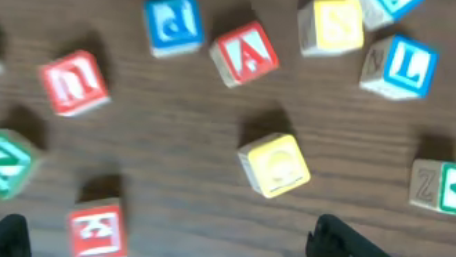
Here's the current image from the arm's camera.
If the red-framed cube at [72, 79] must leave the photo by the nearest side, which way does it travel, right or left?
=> left
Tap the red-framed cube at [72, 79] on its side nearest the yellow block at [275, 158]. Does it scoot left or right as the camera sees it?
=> left
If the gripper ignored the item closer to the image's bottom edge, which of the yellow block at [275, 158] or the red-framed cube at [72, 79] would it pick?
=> the red-framed cube
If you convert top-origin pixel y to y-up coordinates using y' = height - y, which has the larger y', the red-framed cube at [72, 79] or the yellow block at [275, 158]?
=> the red-framed cube
